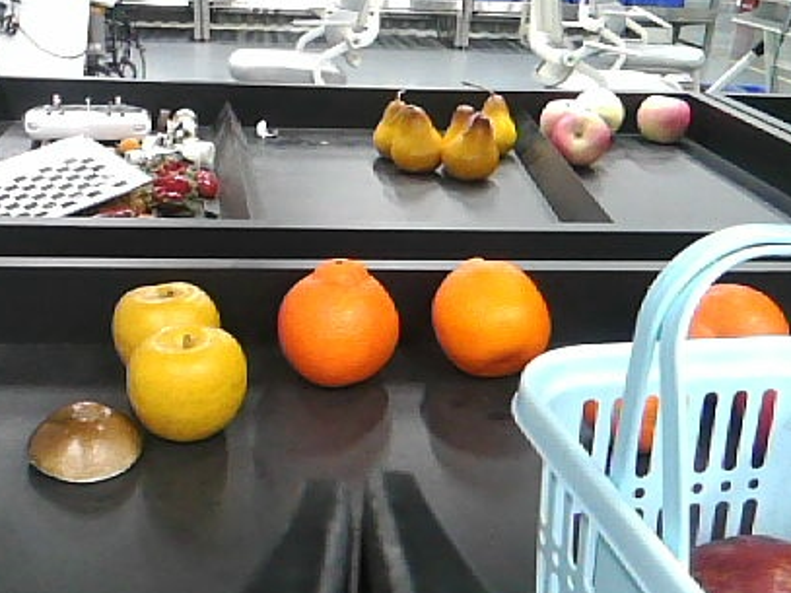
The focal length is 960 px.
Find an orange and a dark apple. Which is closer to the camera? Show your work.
Orange: pixel (337, 327), depth ≈ 70.5 cm
Dark apple: pixel (764, 580), depth ≈ 44.2 cm
Comparison: 44.2 < 70.5
Closer to the camera: dark apple
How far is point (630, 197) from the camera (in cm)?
126.4
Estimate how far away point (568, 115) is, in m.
1.37
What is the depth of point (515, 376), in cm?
77.5
